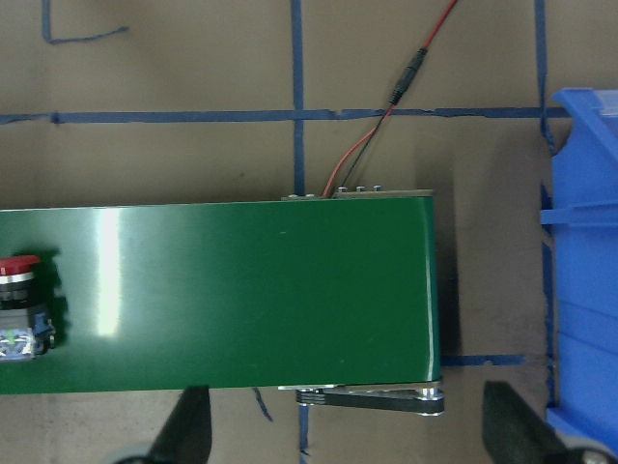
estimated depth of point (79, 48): 434 mm
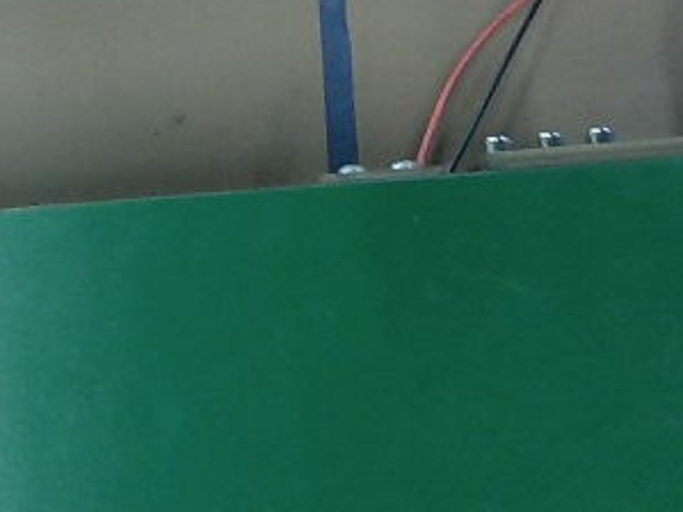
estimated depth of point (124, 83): 356 mm
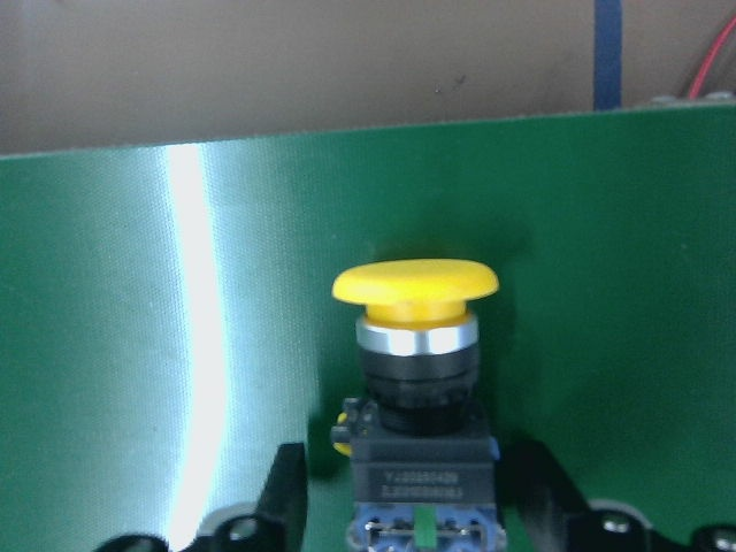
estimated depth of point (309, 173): 150 mm
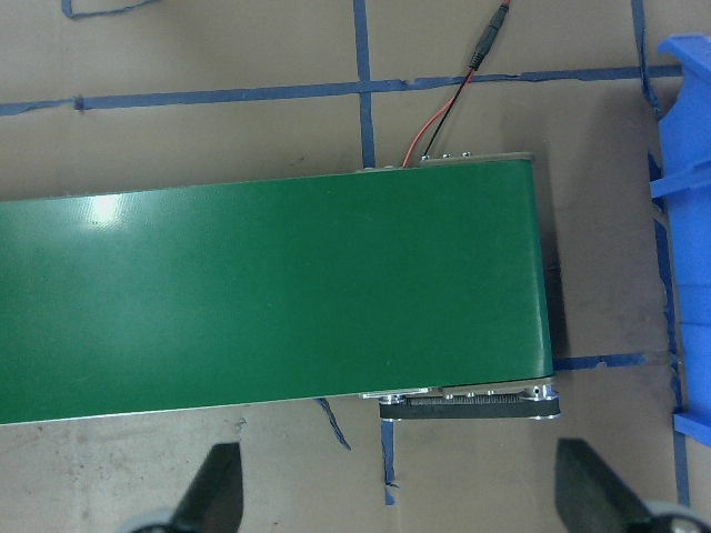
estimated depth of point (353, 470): 416 mm
